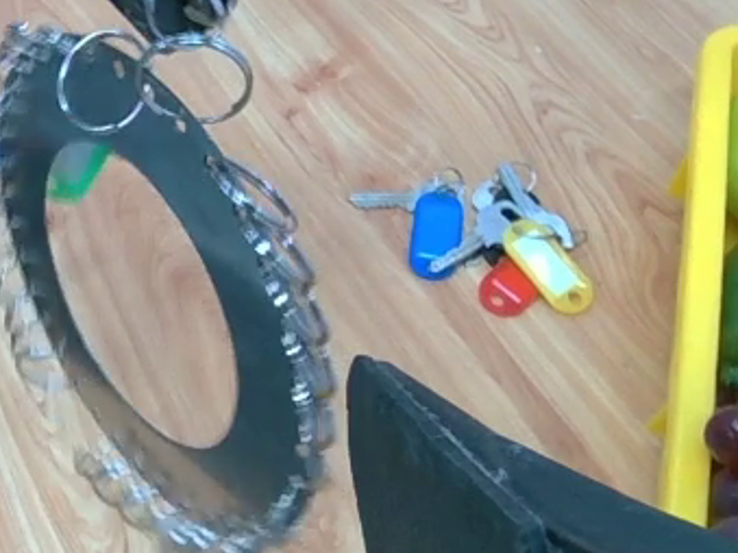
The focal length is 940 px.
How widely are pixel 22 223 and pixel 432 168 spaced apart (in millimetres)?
330

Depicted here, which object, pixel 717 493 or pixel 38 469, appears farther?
pixel 38 469

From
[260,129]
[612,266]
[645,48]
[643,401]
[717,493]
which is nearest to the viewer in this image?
[717,493]

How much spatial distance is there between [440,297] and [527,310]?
3.7 cm

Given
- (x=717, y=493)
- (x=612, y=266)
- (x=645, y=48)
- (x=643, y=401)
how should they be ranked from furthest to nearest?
1. (x=645, y=48)
2. (x=612, y=266)
3. (x=643, y=401)
4. (x=717, y=493)

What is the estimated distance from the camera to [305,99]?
0.500 m

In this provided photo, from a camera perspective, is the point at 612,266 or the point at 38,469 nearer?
the point at 38,469

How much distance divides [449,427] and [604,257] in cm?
35.8

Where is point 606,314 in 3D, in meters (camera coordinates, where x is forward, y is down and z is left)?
(0.440, 0.016, -0.099)

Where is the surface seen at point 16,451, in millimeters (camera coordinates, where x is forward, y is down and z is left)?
(371, 74, 146)

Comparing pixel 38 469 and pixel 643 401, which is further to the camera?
pixel 643 401

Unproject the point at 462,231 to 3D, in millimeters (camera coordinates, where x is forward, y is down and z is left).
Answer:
(457, -21, -41)

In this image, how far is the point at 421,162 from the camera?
48.1cm

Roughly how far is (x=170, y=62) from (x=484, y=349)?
231 mm

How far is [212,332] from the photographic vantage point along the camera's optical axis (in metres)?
0.414

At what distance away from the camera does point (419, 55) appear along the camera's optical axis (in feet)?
1.721

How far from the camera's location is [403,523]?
0.117 metres

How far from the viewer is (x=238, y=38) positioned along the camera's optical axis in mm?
522

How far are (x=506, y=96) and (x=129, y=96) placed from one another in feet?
1.169

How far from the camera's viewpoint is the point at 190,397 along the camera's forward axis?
39.4 centimetres

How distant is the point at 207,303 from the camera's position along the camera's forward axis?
1.386 feet

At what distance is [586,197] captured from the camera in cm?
47.8

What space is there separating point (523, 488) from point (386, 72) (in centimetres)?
43.9
